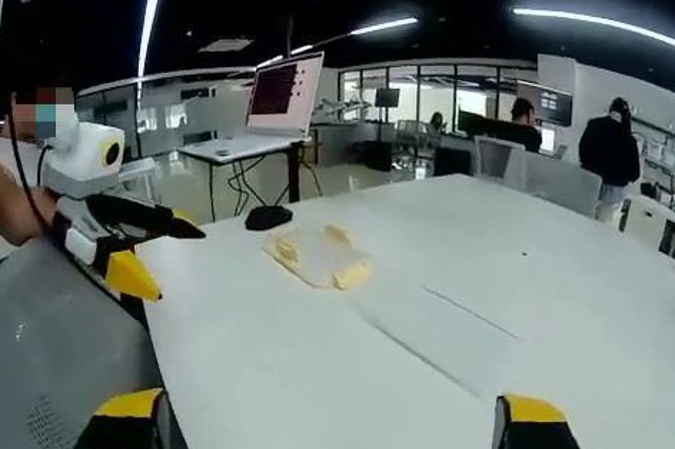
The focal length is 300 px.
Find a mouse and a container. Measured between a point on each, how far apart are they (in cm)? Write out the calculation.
Mouse: pixel (269, 218), depth ~ 58.4 cm
Container: pixel (322, 255), depth ~ 47.4 cm
Offset in the image plane ~ 12.8 cm
Depth offset = 58.4 - 47.4 = 11.0 cm
Distance = sqrt(offset in the image plane**2 + depth offset**2) = sqrt(12.8**2 + 11.0**2) = 16.9 cm
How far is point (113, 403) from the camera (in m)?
0.074
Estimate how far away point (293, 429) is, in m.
0.209
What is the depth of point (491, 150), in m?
1.890
